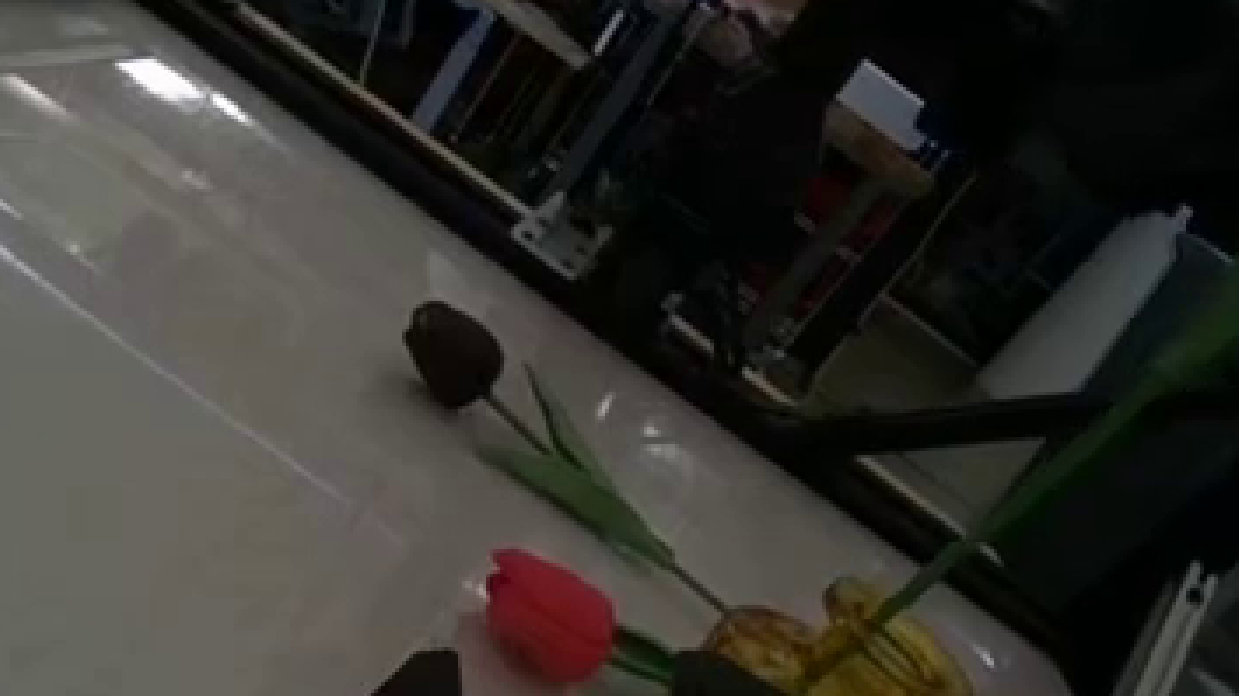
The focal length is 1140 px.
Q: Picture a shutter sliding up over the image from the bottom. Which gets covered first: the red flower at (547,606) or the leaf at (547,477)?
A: the red flower
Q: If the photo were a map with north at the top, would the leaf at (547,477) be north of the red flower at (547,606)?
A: yes
